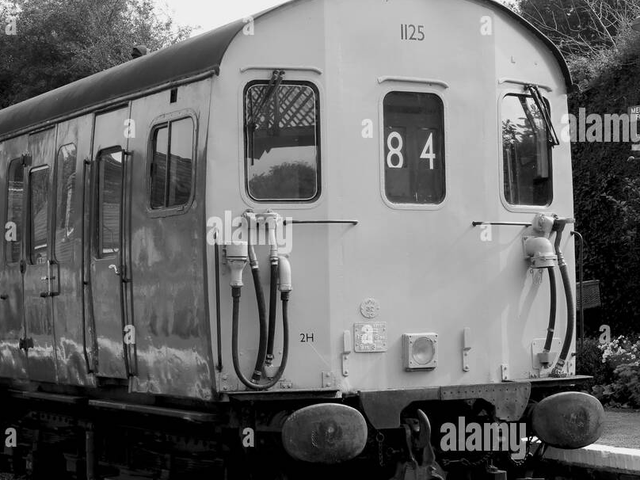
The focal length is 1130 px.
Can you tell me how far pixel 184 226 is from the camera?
23.2 feet

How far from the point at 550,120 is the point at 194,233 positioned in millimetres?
2777

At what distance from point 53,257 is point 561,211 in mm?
3870

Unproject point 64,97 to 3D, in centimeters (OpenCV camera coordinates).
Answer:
(-204, -114, 893)

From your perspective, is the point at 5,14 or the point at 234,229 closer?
the point at 234,229

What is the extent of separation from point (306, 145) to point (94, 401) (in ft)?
8.22

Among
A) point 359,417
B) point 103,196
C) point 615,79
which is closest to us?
point 359,417

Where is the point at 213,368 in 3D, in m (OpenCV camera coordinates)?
(-0.65, 0.78, 6.82)

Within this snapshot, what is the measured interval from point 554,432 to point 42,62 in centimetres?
3045

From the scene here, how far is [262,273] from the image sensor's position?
22.9 feet

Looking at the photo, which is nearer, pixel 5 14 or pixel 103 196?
pixel 103 196

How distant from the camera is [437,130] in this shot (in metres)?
7.62

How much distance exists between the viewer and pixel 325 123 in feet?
23.7

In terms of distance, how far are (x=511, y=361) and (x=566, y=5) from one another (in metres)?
35.5

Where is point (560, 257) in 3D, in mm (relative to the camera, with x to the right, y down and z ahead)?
(1666, 120, 7944)

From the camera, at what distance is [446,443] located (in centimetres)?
751

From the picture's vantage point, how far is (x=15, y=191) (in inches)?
373

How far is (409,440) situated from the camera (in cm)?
728

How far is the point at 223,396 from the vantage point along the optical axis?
6.85 meters

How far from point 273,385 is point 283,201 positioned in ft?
3.82

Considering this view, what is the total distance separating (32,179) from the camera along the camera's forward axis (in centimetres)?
921

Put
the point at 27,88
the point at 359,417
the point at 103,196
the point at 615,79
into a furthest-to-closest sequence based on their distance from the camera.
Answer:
the point at 27,88 → the point at 615,79 → the point at 103,196 → the point at 359,417

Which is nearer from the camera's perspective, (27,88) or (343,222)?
(343,222)
